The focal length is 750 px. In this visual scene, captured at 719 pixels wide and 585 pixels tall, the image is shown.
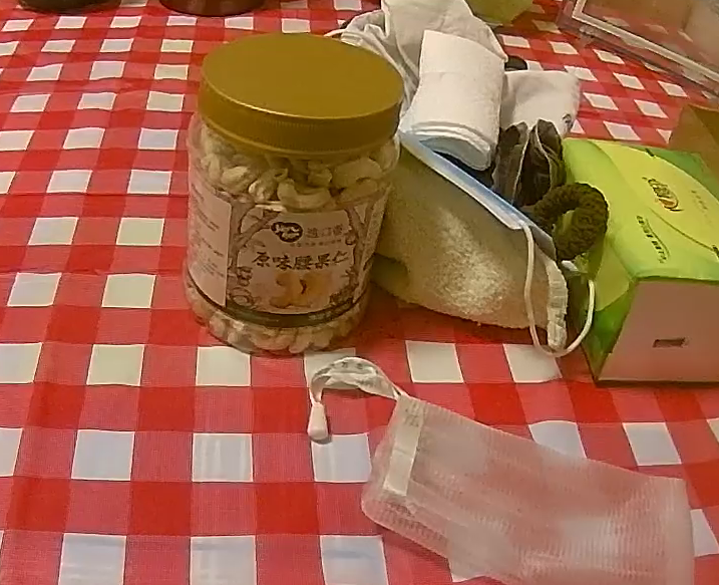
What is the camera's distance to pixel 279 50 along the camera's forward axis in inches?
13.64

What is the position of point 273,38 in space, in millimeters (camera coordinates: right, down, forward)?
(-42, -127, 356)

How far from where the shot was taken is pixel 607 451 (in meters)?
0.356

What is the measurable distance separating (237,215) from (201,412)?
0.311 ft

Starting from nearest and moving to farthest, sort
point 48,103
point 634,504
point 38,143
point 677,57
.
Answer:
point 634,504
point 38,143
point 48,103
point 677,57

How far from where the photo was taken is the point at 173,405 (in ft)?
1.145

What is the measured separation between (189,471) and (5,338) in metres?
0.132

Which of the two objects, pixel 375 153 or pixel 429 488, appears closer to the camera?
pixel 429 488

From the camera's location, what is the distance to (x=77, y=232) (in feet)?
1.427

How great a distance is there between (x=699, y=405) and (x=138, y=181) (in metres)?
0.373

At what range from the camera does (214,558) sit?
29.1 cm

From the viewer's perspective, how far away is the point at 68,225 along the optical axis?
1.436 feet

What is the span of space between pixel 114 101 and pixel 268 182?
295 millimetres

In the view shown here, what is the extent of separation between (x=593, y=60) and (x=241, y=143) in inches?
21.21

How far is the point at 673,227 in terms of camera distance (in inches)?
14.26

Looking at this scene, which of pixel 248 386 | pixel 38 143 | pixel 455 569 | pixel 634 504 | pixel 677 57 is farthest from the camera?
pixel 677 57

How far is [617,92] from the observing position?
682 millimetres

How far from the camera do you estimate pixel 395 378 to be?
0.376 meters

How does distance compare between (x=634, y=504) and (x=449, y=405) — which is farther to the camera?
(x=449, y=405)

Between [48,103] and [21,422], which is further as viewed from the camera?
[48,103]

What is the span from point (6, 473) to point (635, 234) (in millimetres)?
320

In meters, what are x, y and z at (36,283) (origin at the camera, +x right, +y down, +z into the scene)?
(-0.182, -0.010, 0.398)

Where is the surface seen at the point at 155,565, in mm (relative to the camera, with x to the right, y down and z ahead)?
(-84, 109, 284)
